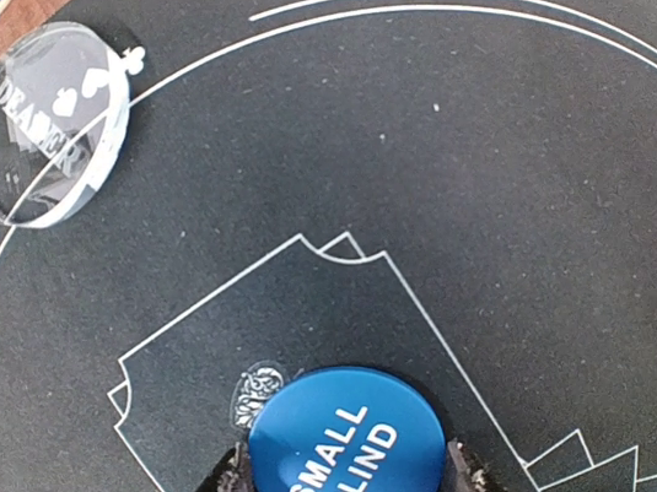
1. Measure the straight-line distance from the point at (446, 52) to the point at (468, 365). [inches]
3.1
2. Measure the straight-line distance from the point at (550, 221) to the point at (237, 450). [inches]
3.7
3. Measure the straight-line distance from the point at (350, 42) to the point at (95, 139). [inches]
2.8
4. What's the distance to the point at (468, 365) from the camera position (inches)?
3.7
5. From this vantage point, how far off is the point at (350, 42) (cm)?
9.8
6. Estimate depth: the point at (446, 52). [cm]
9.7
